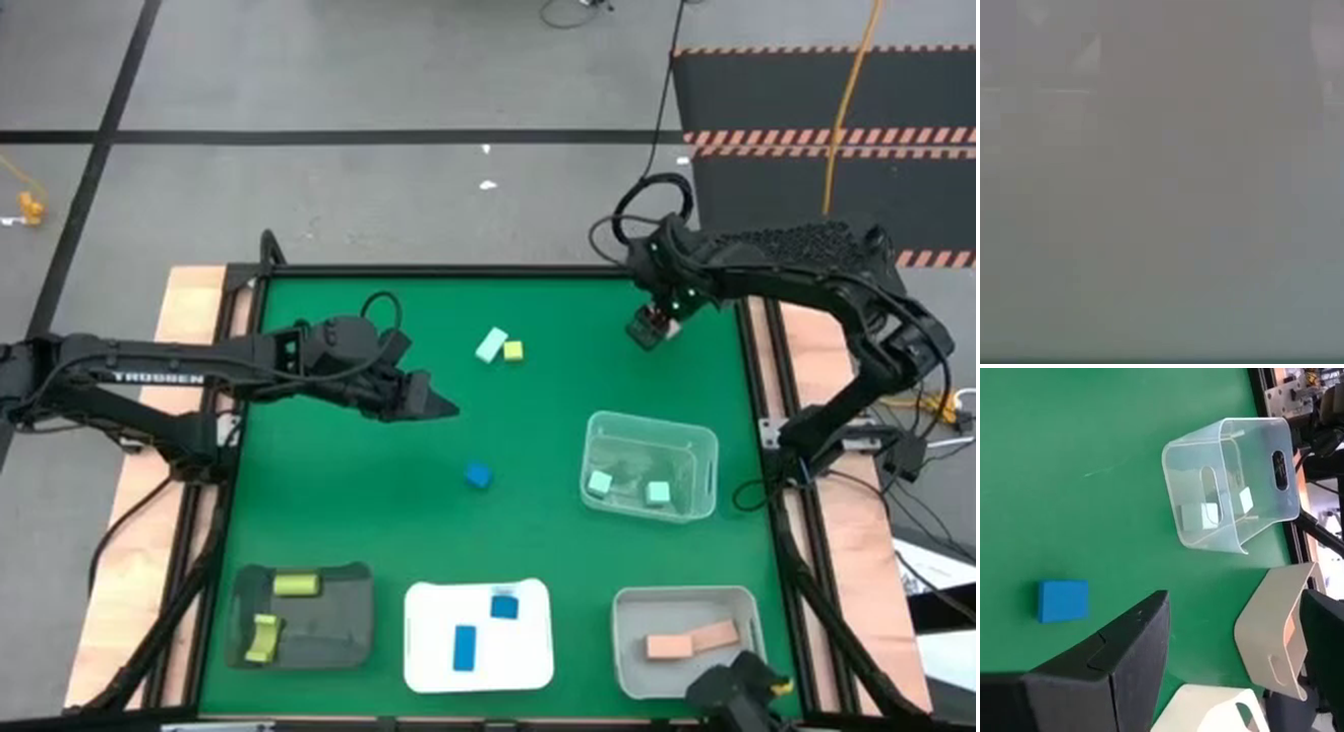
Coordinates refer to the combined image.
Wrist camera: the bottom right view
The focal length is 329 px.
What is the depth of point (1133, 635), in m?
0.073
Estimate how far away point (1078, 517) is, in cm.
27.0
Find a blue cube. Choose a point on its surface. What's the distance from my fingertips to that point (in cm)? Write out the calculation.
Where the fingertips would meet: at (1234, 610), depth ≈ 11.0 cm
Blue cube: at (1064, 599), depth ≈ 23.6 cm
Ahead = object depth - fingertip depth = 23.6 - 11.0 = 12.6 cm
Right of the fingertips ≈ -11.1 cm
Down from the fingertips ≈ 1.5 cm
Distance = √(ahead² + right² + down²) = √(12.6² + (-11.1)² + 1.5²) = 16.9 cm
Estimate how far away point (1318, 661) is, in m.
0.093
